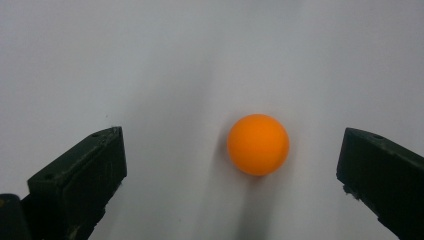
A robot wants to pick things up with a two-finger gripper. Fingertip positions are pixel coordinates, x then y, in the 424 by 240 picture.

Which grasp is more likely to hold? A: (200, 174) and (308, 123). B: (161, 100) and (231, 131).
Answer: A

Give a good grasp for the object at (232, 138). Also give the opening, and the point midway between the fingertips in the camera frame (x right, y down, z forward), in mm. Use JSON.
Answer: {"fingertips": [[216, 132], [297, 167]], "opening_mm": 63, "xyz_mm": [32, 21, 159]}

